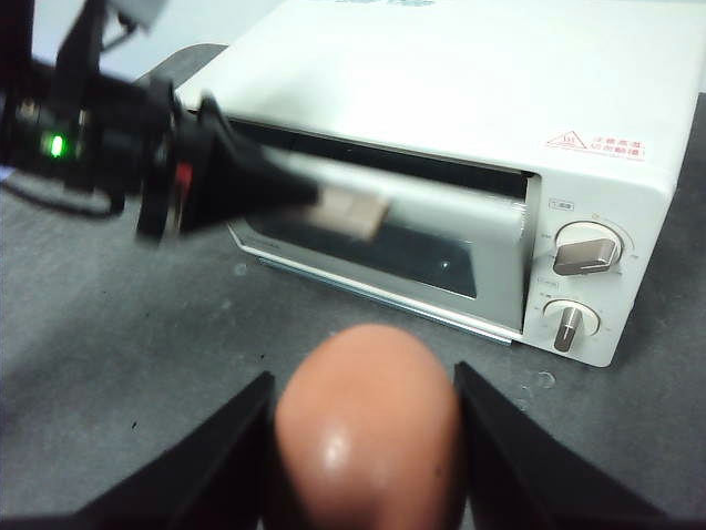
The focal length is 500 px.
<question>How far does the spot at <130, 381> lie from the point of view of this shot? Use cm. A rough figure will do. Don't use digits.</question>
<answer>Forty-seven centimetres</answer>
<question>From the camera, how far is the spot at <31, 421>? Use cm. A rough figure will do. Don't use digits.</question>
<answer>Forty-six centimetres</answer>
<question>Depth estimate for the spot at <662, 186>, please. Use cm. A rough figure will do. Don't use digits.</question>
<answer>Twenty-four centimetres</answer>
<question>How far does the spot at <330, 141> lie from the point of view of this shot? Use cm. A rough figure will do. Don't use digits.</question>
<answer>Thirty-five centimetres</answer>
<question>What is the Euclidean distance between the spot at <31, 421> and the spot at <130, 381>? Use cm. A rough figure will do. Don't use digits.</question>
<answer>Nine centimetres</answer>
